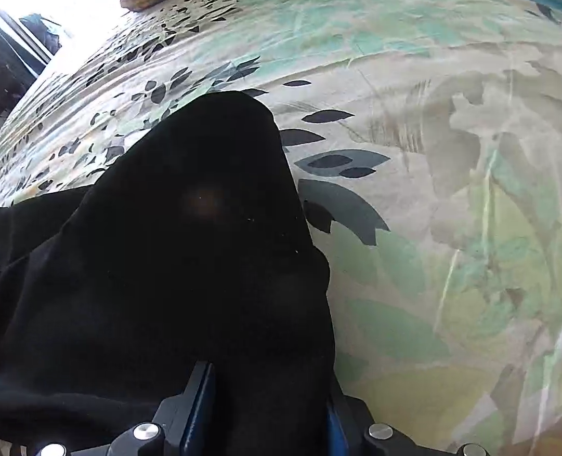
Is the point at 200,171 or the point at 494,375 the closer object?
the point at 494,375

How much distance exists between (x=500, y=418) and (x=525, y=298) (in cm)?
4.9

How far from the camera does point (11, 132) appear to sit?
2.110 feet

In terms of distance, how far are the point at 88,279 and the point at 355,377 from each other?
5.76 inches

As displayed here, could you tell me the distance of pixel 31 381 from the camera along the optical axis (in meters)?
0.133

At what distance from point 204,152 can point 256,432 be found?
0.386 ft

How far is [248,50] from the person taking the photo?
1.069ft

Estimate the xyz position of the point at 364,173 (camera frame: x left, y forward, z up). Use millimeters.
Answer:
(-43, 163, 29)

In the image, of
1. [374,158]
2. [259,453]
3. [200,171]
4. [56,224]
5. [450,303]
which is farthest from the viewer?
[56,224]

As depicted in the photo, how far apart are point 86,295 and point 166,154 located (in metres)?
0.088

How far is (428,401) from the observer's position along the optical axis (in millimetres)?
94

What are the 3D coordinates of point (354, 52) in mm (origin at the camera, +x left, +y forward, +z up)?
(-66, 250, 159)

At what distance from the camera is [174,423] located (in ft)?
0.234

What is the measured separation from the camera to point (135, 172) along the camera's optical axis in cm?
14.9

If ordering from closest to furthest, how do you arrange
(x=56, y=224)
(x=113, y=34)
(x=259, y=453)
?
1. (x=259, y=453)
2. (x=56, y=224)
3. (x=113, y=34)

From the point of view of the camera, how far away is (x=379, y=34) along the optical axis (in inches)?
10.36

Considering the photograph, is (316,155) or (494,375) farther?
(316,155)

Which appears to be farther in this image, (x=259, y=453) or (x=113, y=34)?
(x=113, y=34)

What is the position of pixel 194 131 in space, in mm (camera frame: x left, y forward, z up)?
(40, 144, 47)

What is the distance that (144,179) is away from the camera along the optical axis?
0.482 ft

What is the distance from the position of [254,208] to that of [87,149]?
292 mm

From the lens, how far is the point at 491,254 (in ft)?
0.383

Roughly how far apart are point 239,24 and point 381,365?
0.478 metres
